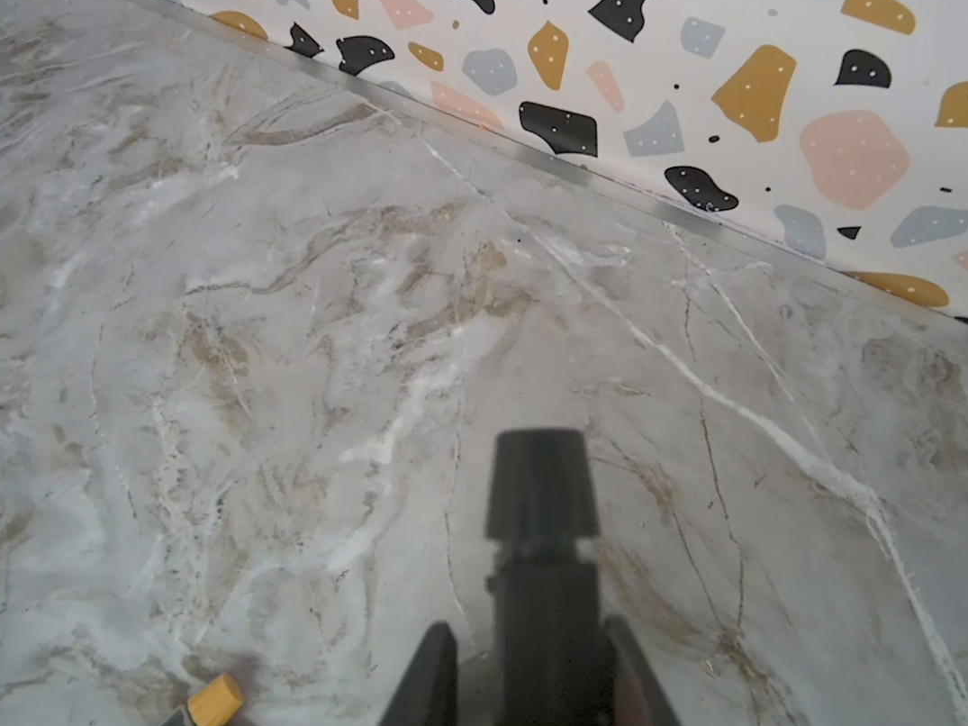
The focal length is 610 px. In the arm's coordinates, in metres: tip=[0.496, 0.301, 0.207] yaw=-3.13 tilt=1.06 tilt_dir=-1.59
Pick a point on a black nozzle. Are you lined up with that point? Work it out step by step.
Black nozzle: at (541, 520)
Spot straight below the gripper: (532, 653)
Error right in the image: about -0.001 m
Error up in the image: about 0.012 m
Image right, in the arm's axes = (cos(yaw), sin(yaw)) = (cos(-3.13), sin(-3.13)) = (-1.000, -0.012)
Image up, in the arm's axes = (-sin(yaw), cos(yaw)) = (0.012, -1.000)
Move = error right * image right + error up * image up = -0.001 * (-1.000, -0.012) + 0.012 * (0.012, -1.000) = (0.001, -0.012) m
Goal = tip + move = (0.496, 0.301) + (0.001, -0.012) = (0.497, 0.289) m
Length of the move = sqrt(0.001^2 + (-0.012)^2) = 0.012 m
Lined up (within 0.02 m)? 0.012 < 0.02, so yes
